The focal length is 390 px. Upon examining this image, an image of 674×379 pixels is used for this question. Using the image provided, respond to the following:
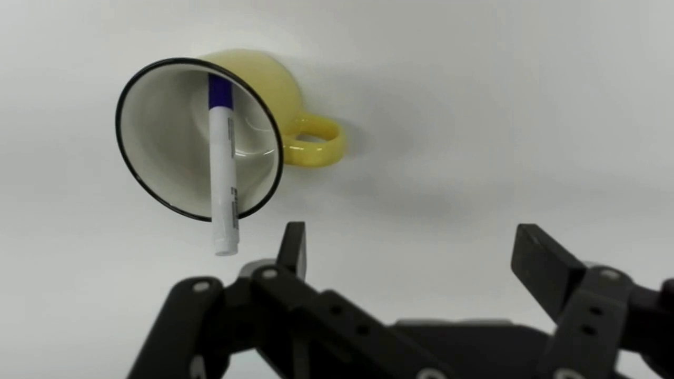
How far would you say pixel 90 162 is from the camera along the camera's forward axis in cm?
33.1

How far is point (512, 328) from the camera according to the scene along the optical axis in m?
0.096

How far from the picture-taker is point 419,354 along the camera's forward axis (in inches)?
2.97

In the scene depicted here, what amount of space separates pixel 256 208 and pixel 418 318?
21.9 cm

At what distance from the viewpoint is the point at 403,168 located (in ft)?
0.987

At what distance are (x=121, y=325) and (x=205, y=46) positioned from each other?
331 mm

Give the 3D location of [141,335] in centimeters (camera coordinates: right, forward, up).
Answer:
(-22.2, 43.6, -16.3)

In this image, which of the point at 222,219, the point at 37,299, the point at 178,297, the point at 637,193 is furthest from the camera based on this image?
the point at 37,299

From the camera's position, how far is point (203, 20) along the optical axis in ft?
0.872

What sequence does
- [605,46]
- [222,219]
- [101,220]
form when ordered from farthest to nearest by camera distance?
[101,220] > [605,46] > [222,219]

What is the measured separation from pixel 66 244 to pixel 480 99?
0.401 meters

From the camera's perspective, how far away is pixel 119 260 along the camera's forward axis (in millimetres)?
383

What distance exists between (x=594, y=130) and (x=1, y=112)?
45.8 cm

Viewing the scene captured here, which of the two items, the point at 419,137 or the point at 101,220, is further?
the point at 101,220

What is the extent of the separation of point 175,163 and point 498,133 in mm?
228

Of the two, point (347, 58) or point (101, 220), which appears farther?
point (101, 220)

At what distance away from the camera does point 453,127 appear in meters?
0.282

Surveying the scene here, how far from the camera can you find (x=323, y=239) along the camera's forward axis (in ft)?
1.122

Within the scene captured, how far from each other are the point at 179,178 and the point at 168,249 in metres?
0.143

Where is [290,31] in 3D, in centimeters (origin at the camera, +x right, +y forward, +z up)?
(-3.3, 26.3, 10.9)

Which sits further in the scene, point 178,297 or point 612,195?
point 612,195

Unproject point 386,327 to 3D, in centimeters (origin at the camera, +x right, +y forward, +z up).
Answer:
(1.1, 8.6, -3.0)

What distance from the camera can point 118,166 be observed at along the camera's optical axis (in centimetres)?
33.0
